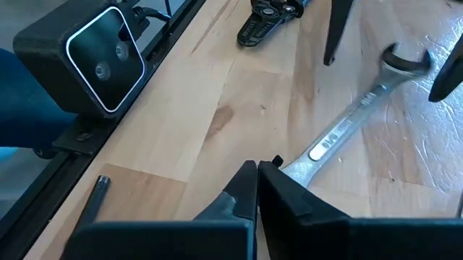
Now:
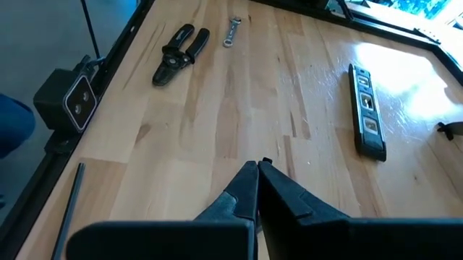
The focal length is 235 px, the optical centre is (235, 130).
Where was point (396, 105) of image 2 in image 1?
out of view
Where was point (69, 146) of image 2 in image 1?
[94, 143]
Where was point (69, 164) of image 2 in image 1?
[87, 175]
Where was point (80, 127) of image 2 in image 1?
[109, 108]
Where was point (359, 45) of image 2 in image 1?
out of view
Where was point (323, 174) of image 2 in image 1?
out of view
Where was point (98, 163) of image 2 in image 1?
[135, 178]
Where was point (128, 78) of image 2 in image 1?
[200, 38]
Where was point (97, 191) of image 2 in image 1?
hidden
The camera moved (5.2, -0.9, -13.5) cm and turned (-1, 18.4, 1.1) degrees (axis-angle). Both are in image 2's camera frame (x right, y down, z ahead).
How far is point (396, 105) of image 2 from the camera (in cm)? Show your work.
Match in image 1: out of view, so can't triangulate
Depth ≈ 43.0 cm
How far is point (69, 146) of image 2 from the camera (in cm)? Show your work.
Match in image 1: (94, 143)
Lens distortion: small
With the camera's turn undone = (94, 143) rotated by (1, -18.4, -1.1) degrees = (-38, 147)
Parallax in x = -38 - 69 = -107 px
Pixels from centre = -38 - 235 = -273 px
Depth = (focal length · move right - pixels from centre · move ahead) / parallax = (235 · 5.2 - (-273) · (-13.5)) / (-107) = (1222 - 3685.5) / (-107) = -2463.5 / (-107) = 23.0 cm
